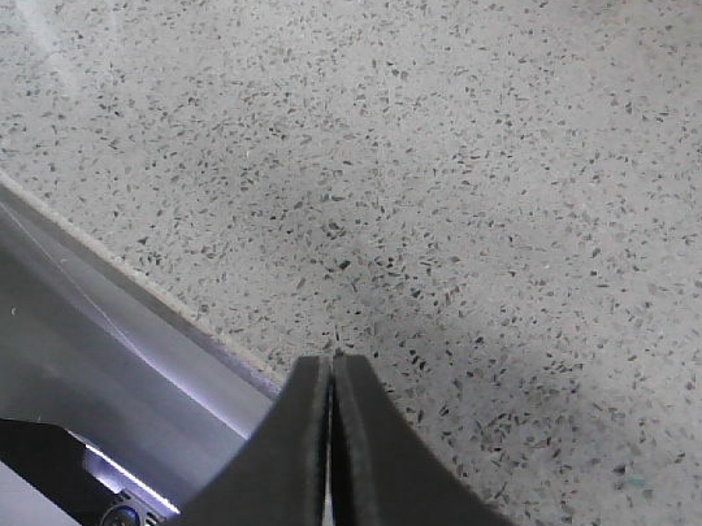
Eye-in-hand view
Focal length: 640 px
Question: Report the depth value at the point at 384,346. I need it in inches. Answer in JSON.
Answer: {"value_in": 7.7}

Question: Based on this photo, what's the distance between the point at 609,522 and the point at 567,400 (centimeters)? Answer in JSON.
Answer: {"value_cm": 3.3}

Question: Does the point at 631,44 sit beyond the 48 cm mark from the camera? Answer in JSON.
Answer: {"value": false}

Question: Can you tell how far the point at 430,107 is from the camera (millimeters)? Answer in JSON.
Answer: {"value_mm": 234}

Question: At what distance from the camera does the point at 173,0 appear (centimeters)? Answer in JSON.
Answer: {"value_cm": 24.9}

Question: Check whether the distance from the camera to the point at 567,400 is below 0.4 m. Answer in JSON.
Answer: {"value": true}

